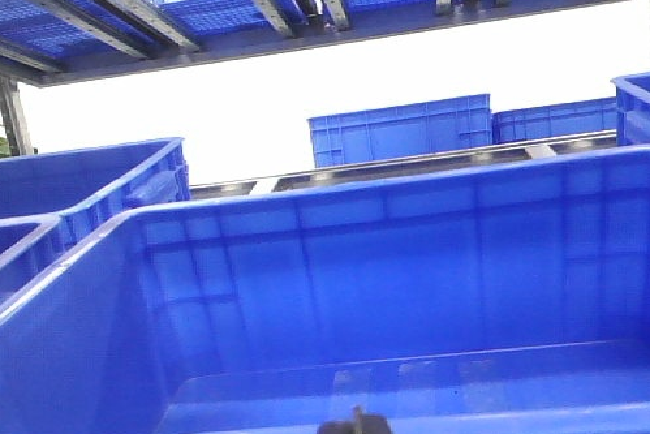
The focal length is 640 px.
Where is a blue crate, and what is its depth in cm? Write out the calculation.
Pixel: (444, 124)
Endpoints: (313, 143), (490, 119)
Size in pixels = √((490 − 313)² + (143 − 119)²) = 179 px
Physical size ≈ 42.3 cm
Depth = focal length × physical size / size in pixels = 640 × 42.3 / 179 = 151.2 cm
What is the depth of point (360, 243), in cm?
51.2
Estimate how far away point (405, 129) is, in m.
1.54
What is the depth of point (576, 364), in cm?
51.4
